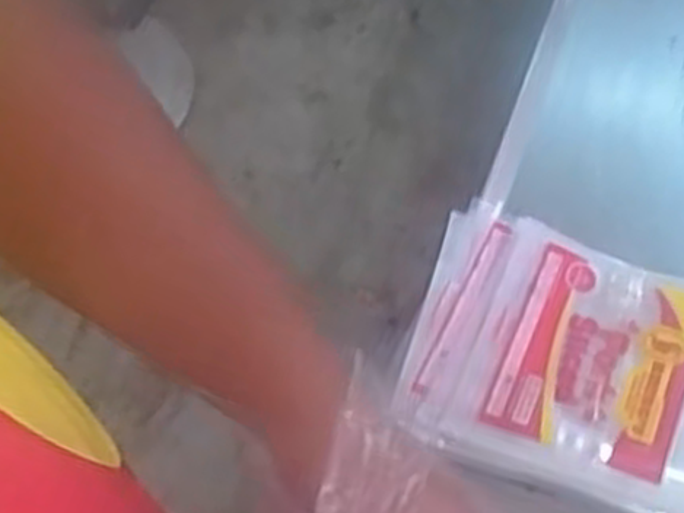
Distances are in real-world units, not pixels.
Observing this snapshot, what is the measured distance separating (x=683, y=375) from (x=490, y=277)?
13.2 cm

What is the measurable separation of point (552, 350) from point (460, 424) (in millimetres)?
76

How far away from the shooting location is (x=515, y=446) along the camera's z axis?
0.678 metres

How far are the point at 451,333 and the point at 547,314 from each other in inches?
2.43

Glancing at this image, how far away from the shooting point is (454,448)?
0.684m

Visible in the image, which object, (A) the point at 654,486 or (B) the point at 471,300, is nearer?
(A) the point at 654,486

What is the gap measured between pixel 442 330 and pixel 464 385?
38 millimetres

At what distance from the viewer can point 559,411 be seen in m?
0.693

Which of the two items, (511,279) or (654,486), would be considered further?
(511,279)

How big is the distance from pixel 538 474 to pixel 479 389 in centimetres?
6.4

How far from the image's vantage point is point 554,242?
0.740 m

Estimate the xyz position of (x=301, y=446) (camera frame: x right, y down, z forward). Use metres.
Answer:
(-0.018, 0.088, 0.551)

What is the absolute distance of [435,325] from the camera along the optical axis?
72.1cm

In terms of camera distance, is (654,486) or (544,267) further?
(544,267)

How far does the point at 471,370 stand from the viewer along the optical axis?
0.710 metres

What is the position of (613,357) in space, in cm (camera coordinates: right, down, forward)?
(16.6, 6.2, 70.7)

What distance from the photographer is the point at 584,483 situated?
663 millimetres

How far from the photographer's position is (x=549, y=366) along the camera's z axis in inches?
27.90

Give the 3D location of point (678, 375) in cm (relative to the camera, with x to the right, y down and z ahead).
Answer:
(20.4, 7.2, 69.7)

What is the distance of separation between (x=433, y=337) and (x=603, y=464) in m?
0.128

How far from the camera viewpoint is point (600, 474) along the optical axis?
2.170 ft
